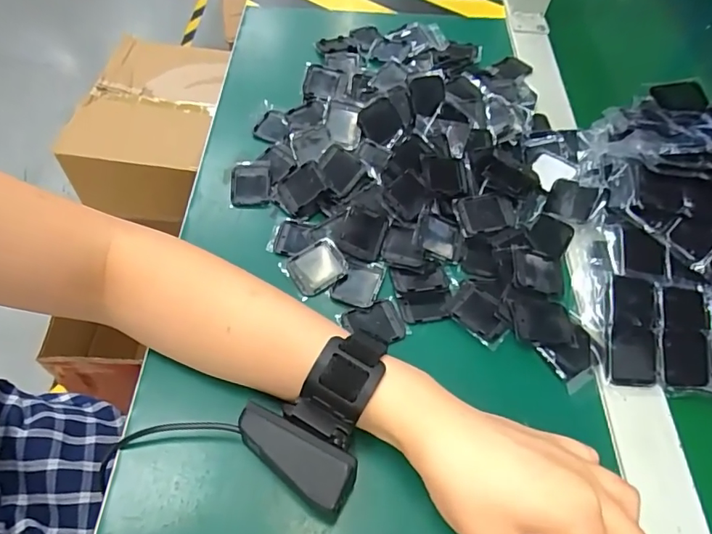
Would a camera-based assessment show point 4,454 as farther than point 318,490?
Yes

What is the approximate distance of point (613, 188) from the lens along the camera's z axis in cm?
38.4

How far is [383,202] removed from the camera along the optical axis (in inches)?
14.87

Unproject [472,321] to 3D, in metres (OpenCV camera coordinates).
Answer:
(0.079, 0.038, 0.341)

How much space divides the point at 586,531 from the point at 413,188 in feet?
0.82

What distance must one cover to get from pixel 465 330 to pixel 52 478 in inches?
14.65

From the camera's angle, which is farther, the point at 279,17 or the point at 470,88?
the point at 279,17

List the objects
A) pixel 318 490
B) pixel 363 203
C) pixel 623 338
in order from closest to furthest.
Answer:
pixel 318 490 → pixel 623 338 → pixel 363 203

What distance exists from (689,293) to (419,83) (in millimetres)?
254

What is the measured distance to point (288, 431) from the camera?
0.26 meters

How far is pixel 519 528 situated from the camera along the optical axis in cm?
23.9

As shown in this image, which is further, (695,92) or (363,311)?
(695,92)

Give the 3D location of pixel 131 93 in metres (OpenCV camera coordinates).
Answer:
(-0.528, -0.405, 1.092)

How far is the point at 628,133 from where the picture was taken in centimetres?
39.9

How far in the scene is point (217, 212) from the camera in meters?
0.39

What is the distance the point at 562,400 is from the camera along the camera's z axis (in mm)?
322

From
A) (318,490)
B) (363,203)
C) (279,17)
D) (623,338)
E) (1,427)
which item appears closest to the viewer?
(318,490)

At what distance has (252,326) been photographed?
269mm

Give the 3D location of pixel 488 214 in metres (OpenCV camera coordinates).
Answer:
(0.103, -0.041, 0.389)

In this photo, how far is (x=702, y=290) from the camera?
0.35m

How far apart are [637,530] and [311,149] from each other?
325 mm

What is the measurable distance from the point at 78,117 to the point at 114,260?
103.2 cm

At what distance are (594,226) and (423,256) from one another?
0.442 feet
